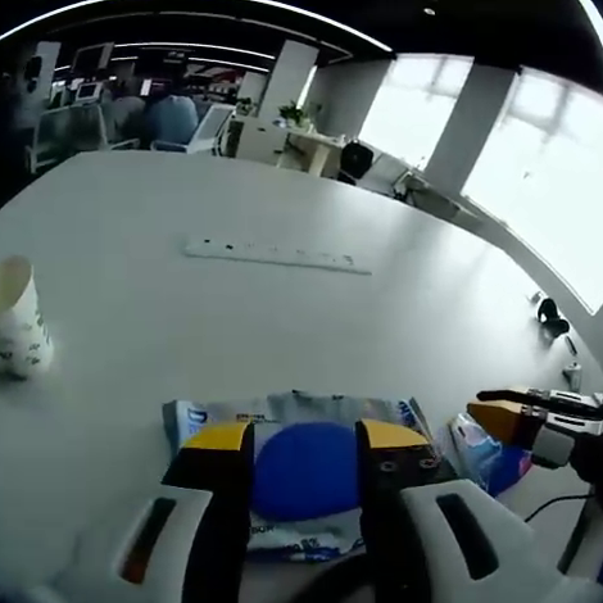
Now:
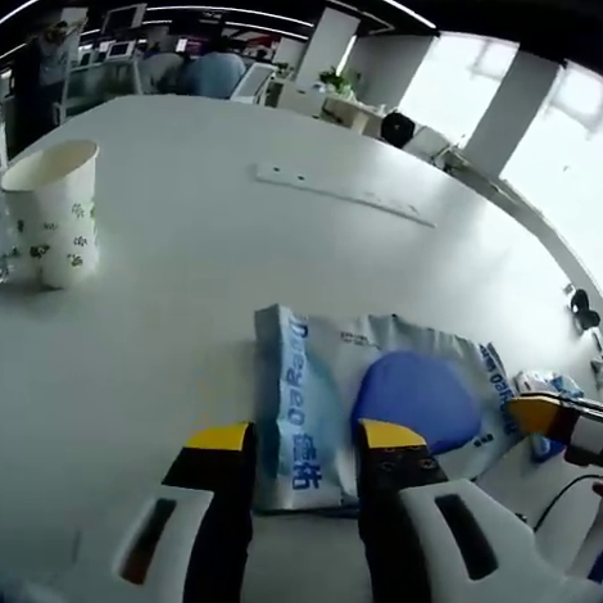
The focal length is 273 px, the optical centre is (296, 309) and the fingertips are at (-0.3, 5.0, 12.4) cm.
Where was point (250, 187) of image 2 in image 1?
[183, 265]
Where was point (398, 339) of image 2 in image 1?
[300, 412]
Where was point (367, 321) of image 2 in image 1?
[266, 401]
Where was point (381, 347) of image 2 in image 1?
[281, 421]
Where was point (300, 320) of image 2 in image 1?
[199, 408]
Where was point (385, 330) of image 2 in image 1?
[285, 406]
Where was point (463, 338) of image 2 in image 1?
[379, 398]
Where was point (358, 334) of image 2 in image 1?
[255, 413]
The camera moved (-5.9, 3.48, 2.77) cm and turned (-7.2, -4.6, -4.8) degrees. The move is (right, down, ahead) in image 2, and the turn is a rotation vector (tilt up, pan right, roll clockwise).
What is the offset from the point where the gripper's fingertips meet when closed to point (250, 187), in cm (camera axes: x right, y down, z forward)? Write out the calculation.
In image 1: (183, 265)
Lens distortion: too large to triangulate
Estimated depth ≈ 27.4 cm
Right of the camera ≈ -5.0 cm
Down from the camera ≈ -13.3 cm
Offset = (right, down, depth) - fingertips = (-5.0, -13.3, 27.4) - (-0.3, 5.0, 12.4) = (-4.7, -18.3, 15.0) cm
Between the fingers? no
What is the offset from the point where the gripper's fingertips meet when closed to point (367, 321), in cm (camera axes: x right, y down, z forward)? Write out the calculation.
In image 1: (266, 401)
Lens distortion: small
Without the rotation = (266, 401) rotated by (7.2, 4.6, 4.8) degrees = (283, 362)
Parallax in x = 283 - 367 = -84 px
Pixels from centre = 283 - 296 = -13 px
Depth = (focal length × move right - pixels from centre × move ahead) / parallax = (273 × (-5.9) - (-13) × 2.77) / (-84) = (-1610.7 - (-36.01)) / (-84) = -1574.69 / (-84) = 18.7 cm
Right of the camera = (x - centre x) × depth / focal length = (367 - 296) × 18.7 / 273 = 4.9 cm
Down from the camera = (y - centre y) × depth / focal length = (321 - 309) × 18.7 / 273 = 0.8 cm
Offset = (right, down, depth) - fingertips = (4.9, 0.8, 18.7) - (-0.3, 5.0, 12.4) = (5.2, -4.2, 6.3) cm
Between the fingers? no
